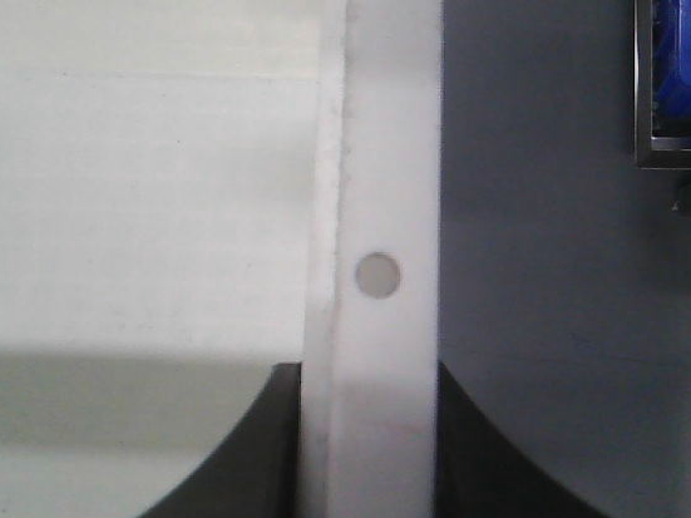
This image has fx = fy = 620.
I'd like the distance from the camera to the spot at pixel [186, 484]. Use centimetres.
7.4 centimetres
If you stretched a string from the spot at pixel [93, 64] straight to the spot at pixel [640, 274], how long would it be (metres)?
0.982 metres
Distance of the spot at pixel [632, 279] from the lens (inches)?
41.6 inches
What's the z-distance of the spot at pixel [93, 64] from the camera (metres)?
0.310 metres
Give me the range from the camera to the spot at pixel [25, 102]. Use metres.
0.320 metres
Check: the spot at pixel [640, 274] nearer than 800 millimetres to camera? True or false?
false
